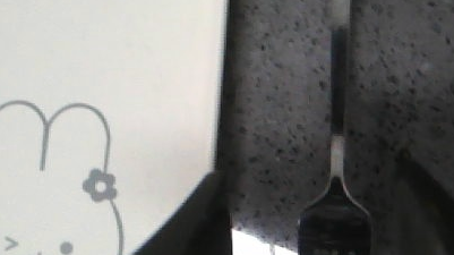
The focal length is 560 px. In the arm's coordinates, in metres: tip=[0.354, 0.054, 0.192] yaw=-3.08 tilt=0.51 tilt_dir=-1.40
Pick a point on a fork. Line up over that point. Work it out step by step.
Fork: pixel (335, 226)
Where the gripper would land: (329, 181)
Offset right in the picture ≈ 0.002 m
Offset up in the picture ≈ -0.013 m
Picture right, in the arm's axes = (cos(yaw), sin(yaw)) = (cos(-3.08), sin(-3.08)) = (-0.998, -0.062)
Picture up, in the arm's axes = (-sin(yaw), cos(yaw)) = (0.062, -0.998)
Move = offset right * picture right + offset up * picture up = 0.002 * (-0.998, -0.062) + (-0.013) * (0.062, -0.998) = (-0.003, 0.013) m
New position = tip + move = (0.354, 0.054) + (-0.003, 0.013) = (0.351, 0.067) m
Distance to move = sqrt((-0.003)^2 + 0.013^2) = 0.013 m
Lined up already (within 0.02 m)? 0.013 < 0.02, so yes
